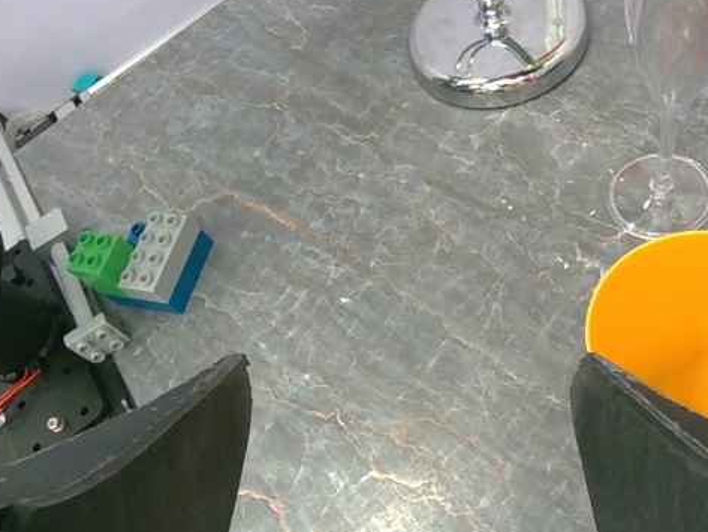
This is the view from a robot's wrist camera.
The flute at 678,21 vs point 428,98: is the first one farther from the camera? (yes/no) Answer: no
Need to know the nearer one: point 274,409 or point 8,66. Answer: point 274,409
Distance of point 12,260 from the lens? A rough figure will do. Answer: 570mm
